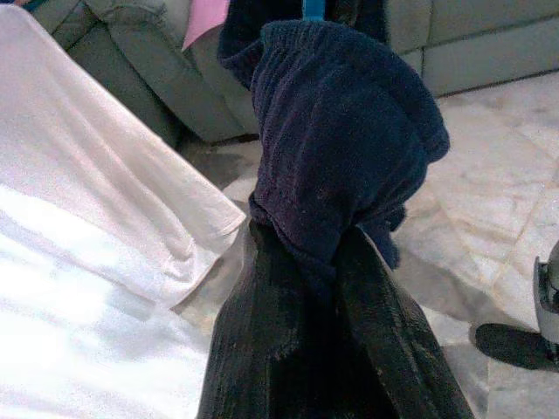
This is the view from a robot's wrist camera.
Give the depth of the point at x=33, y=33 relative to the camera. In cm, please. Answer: 56.4cm
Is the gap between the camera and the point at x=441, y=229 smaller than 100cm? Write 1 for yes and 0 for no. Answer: 1
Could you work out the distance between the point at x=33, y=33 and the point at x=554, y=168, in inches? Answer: 44.7in
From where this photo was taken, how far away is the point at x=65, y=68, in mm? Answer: 598mm
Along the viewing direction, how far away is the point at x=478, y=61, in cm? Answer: 95.5cm
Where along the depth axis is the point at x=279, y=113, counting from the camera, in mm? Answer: 78mm
